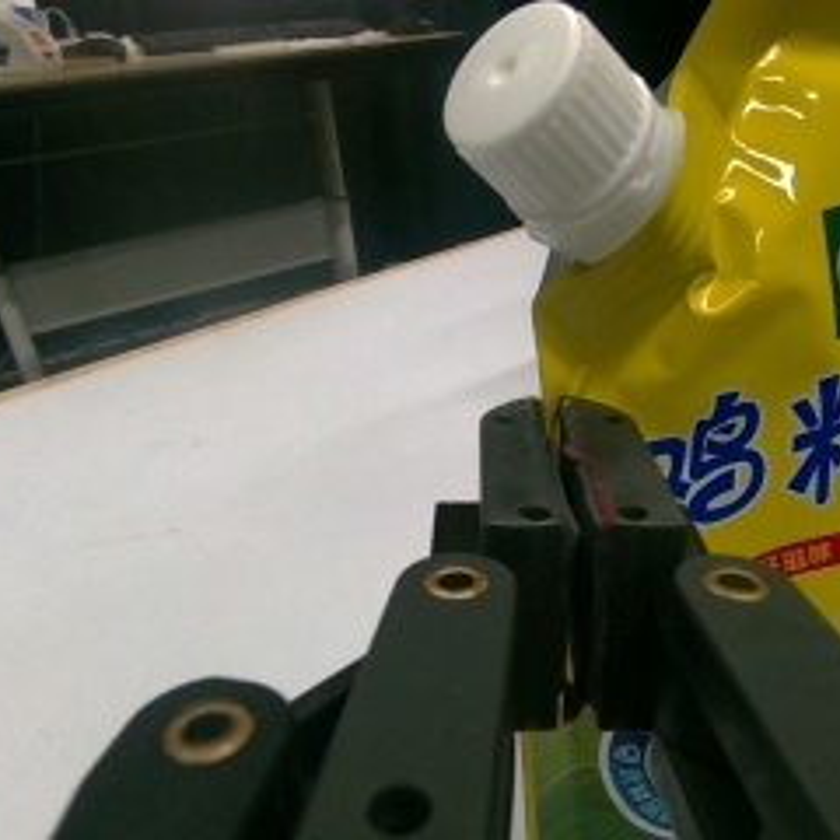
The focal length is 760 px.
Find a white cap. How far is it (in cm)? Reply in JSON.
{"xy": [561, 131], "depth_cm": 9.4}
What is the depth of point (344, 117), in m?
1.755
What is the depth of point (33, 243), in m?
1.493
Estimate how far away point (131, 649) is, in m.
0.265
